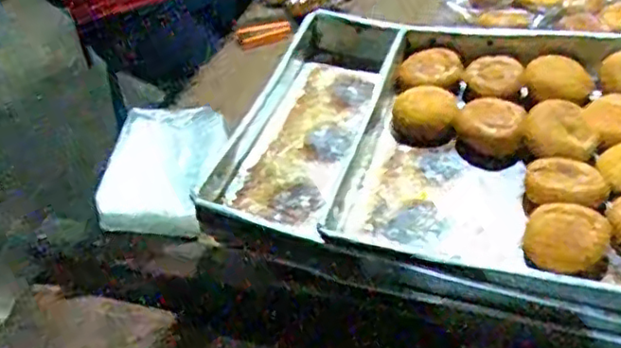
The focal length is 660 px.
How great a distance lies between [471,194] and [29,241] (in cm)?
53.8

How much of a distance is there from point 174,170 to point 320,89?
0.23m

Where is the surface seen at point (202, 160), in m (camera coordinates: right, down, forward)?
(-0.148, -0.019, 0.901)

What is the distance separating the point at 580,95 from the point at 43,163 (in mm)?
673

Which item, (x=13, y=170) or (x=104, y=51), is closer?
(x=13, y=170)

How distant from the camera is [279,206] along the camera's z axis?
2.477 feet

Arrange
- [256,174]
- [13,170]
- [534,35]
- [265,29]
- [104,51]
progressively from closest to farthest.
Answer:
1. [13,170]
2. [256,174]
3. [534,35]
4. [265,29]
5. [104,51]

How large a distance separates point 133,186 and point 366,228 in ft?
1.19

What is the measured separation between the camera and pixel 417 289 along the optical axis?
2.081ft

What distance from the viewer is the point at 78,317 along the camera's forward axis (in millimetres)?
816

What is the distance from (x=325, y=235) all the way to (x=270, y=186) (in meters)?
0.16

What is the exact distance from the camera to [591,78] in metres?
0.86

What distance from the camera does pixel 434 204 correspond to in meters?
0.75

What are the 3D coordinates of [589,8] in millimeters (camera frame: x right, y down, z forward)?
(512, -305, 1210)

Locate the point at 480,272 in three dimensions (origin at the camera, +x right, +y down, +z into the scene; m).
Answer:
(0.158, 0.092, 0.614)

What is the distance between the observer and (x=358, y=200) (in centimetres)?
76.0

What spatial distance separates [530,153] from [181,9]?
110.9 centimetres

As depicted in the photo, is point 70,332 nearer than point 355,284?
No

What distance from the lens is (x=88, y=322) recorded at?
2.632ft

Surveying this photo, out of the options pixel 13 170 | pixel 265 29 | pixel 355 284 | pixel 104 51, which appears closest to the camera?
pixel 355 284

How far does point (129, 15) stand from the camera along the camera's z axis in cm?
156.9

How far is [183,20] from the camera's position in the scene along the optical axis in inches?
65.38
